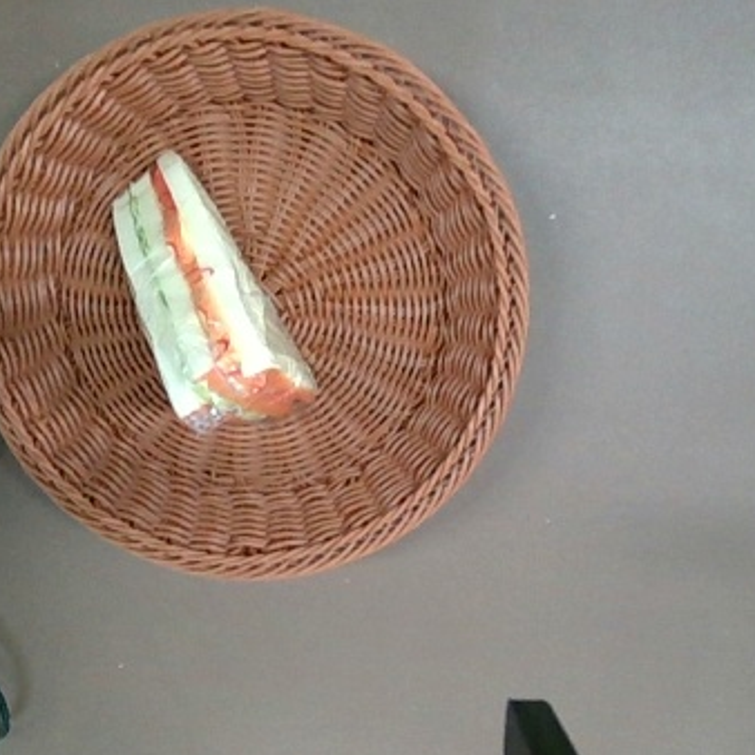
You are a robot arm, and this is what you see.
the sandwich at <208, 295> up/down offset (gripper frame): 7.6 centimeters up
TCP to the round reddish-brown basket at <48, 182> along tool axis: 32.1 centimeters
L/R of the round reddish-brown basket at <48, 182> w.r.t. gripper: left
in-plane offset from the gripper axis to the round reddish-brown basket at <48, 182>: 13.0 centimeters left, then 13.6 centimeters up
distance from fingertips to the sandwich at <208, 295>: 26.9 centimeters
